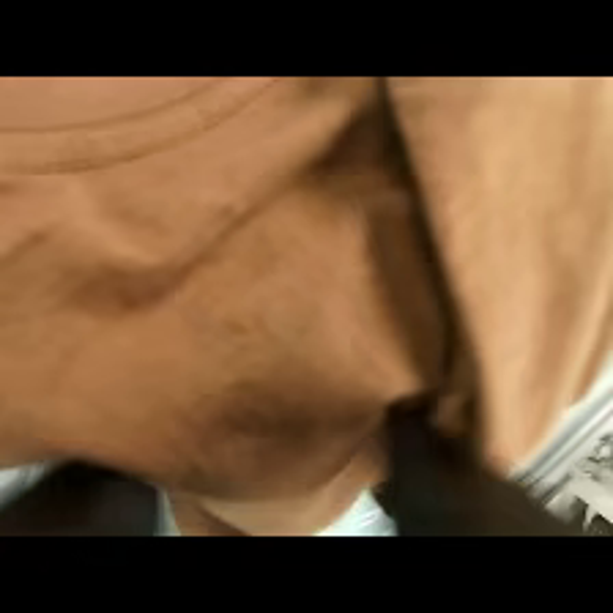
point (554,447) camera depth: 44 cm
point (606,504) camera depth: 44 cm
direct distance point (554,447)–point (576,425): 3 cm
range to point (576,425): 45 cm
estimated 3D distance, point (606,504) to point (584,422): 6 cm
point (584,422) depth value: 46 cm
